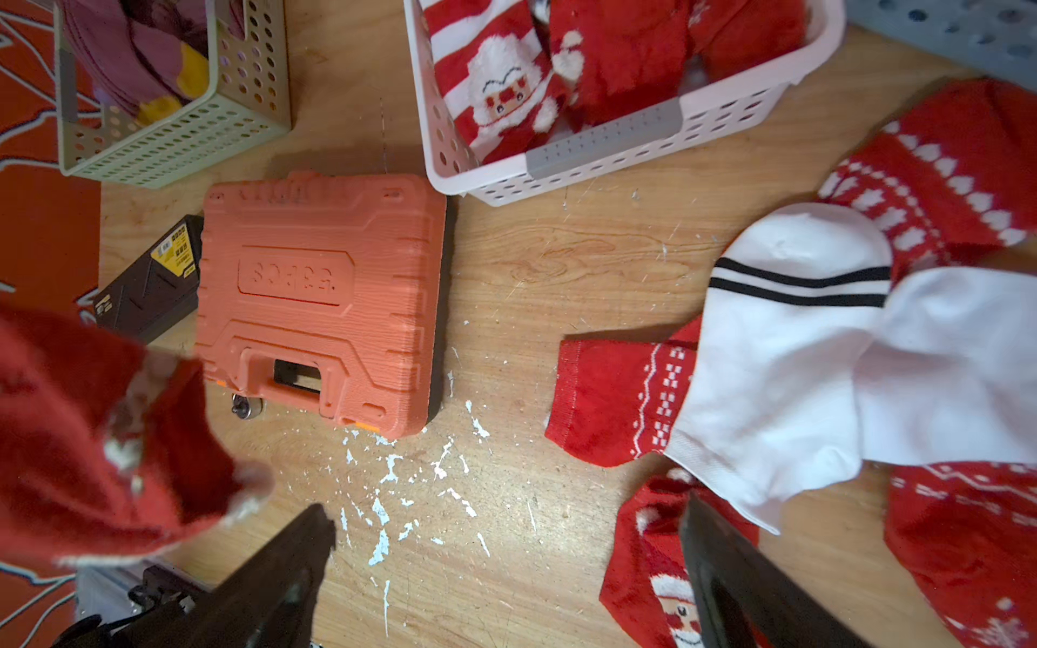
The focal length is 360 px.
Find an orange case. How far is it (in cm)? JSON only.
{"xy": [318, 290], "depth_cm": 30.1}
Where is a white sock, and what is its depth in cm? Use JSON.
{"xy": [786, 364], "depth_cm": 19.8}
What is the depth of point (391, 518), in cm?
34.0
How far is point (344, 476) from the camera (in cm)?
36.3
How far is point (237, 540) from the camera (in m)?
0.424
